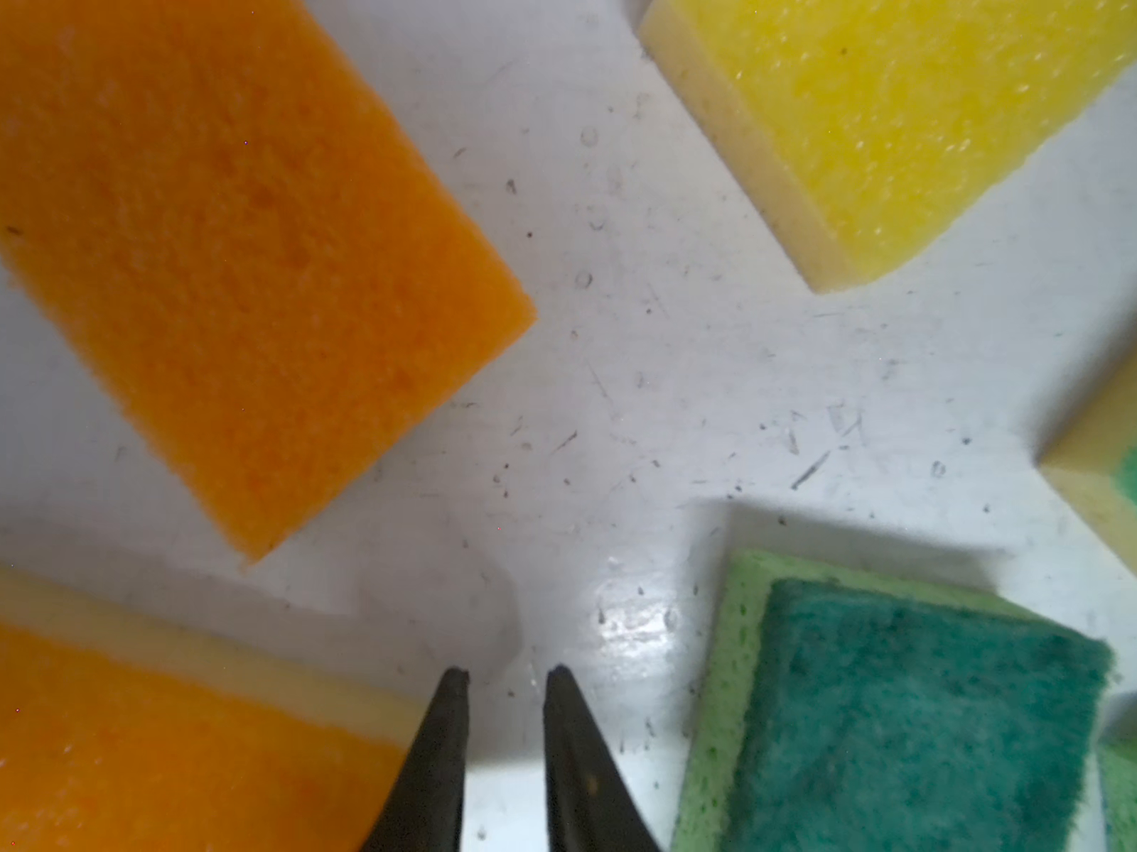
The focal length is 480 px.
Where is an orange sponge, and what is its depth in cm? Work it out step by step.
Position in the image: (201, 193)
Edge pixels: (27, 291), (331, 42)
Span in the image = sqrt((331 - 27)^2 + (291 - 42)^2) = 393 px
True span: about 6.7 cm
Distance = focal length * true span / span in the image = 480 * 6.7 / 393 = 8.2 cm
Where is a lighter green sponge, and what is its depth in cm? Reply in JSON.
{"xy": [897, 702], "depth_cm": 9.3}
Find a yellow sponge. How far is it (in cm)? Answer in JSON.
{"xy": [869, 111], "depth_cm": 8.8}
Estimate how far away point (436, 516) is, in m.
0.11
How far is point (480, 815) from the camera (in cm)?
11.1
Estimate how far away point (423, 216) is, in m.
0.09
